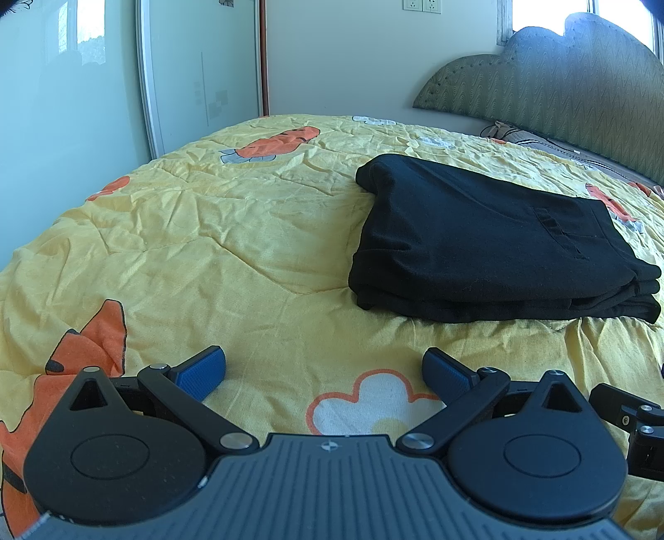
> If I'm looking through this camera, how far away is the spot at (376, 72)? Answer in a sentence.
The picture puts the spot at (376, 72) at a depth of 46 inches.
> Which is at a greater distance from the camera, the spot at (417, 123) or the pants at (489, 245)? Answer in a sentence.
As for the spot at (417, 123) and the pants at (489, 245), the farther away is the spot at (417, 123).
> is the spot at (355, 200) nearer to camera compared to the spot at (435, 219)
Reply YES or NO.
NO.
